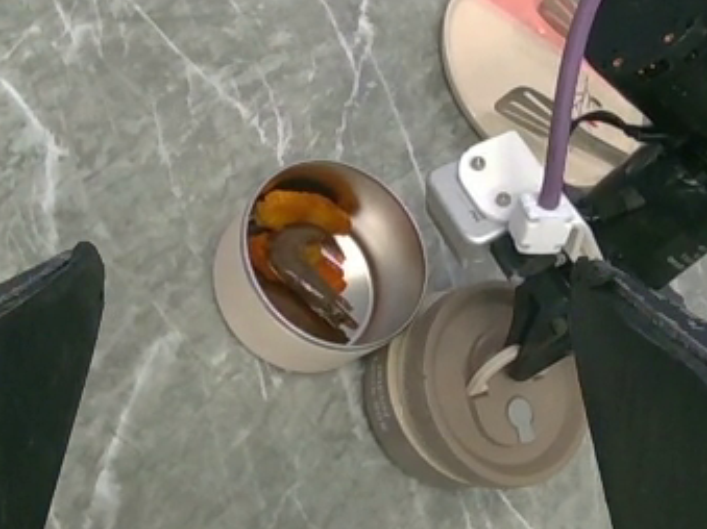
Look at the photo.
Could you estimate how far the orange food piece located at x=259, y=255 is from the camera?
Approx. 47.6cm
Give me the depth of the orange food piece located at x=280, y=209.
Approx. 49.1cm
